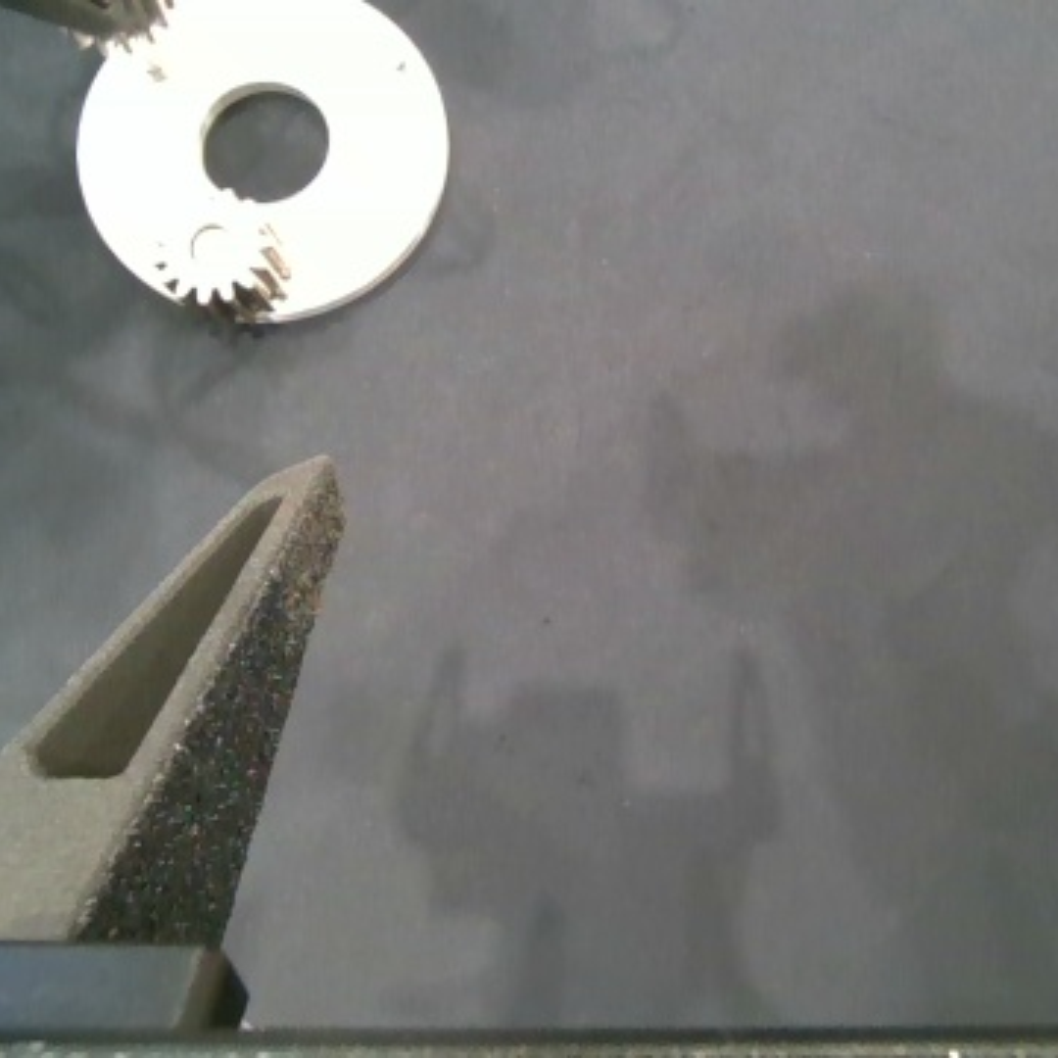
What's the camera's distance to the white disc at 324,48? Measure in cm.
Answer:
36.5
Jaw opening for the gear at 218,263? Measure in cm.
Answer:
4.2
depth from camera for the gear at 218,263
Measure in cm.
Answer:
34.4
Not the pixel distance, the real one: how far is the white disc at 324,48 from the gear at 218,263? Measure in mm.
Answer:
96
